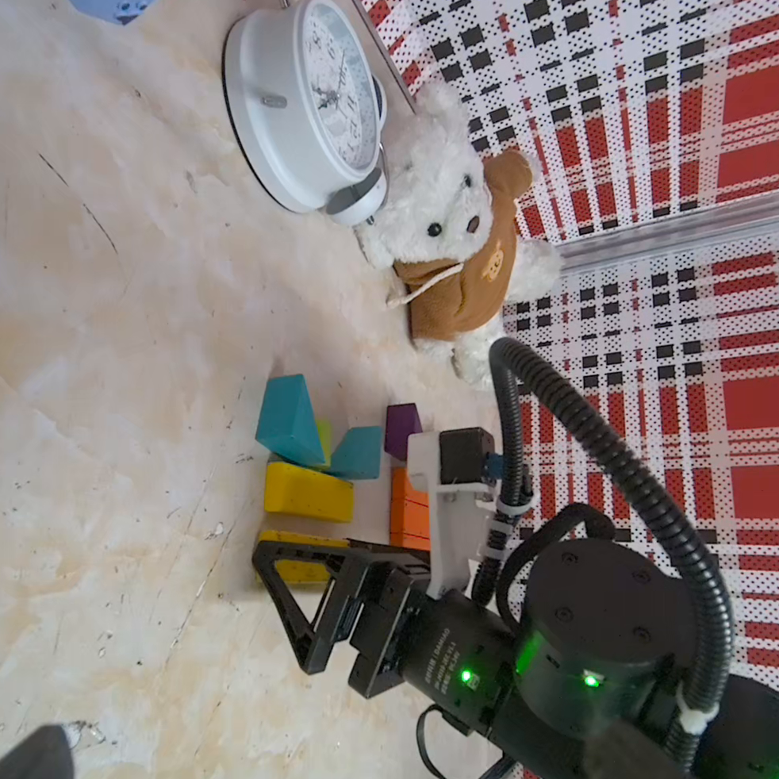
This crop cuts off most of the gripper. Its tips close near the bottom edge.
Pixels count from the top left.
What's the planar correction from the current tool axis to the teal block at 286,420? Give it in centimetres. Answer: 2.6 cm left, 4.5 cm down
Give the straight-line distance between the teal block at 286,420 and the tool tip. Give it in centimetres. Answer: 24.9 cm
